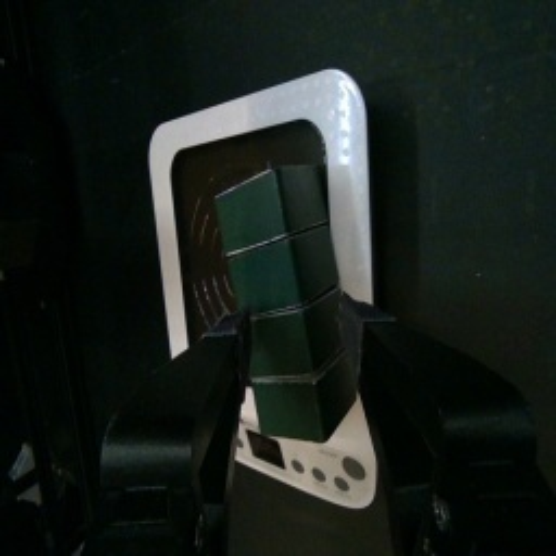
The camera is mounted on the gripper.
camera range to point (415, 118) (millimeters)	173
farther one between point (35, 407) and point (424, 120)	point (35, 407)
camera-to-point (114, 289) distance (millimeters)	403
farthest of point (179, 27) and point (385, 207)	point (179, 27)
